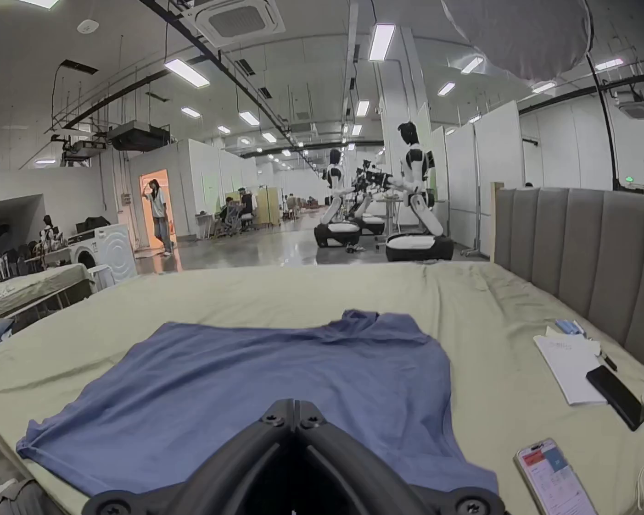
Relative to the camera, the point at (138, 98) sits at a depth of 5.97 m.
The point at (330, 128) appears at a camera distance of 8.75 m.
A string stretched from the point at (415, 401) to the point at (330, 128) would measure 9.73 m.
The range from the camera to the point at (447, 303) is 0.68 m.
